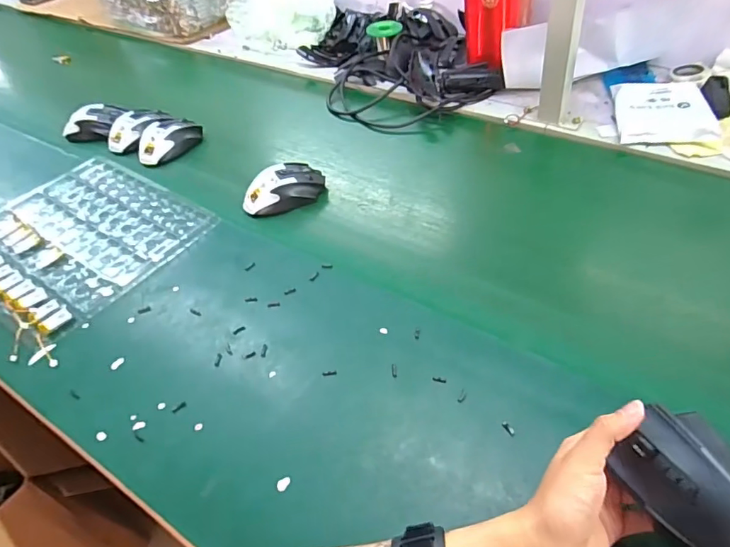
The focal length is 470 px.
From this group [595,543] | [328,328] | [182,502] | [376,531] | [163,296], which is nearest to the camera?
[595,543]

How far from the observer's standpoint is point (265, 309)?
0.553 m

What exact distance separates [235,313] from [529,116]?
0.548 m

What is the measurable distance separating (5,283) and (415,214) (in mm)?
515

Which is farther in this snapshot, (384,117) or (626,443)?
(384,117)

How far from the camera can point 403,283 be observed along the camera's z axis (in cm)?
55.0

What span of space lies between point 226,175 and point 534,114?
50.0 centimetres

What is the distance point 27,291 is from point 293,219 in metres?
0.325

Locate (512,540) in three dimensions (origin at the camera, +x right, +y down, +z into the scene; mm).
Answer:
(91, 163, 274)

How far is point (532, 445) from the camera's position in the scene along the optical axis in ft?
1.269

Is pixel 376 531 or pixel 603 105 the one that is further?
pixel 603 105

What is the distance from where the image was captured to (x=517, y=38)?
0.754 m

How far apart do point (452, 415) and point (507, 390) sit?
0.056m

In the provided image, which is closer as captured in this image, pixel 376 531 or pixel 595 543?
pixel 595 543

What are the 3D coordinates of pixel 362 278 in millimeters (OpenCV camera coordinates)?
(-1, 7, 563)

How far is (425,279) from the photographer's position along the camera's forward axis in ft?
1.825

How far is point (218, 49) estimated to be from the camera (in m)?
1.138

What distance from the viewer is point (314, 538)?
1.233 feet

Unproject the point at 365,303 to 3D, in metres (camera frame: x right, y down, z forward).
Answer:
(0.003, 0.035, 0.532)

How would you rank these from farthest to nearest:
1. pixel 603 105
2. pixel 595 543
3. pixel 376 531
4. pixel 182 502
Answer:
pixel 603 105 → pixel 182 502 → pixel 376 531 → pixel 595 543

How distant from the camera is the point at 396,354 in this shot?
479mm

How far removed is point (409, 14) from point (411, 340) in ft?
2.606

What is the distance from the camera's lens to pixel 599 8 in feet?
2.657
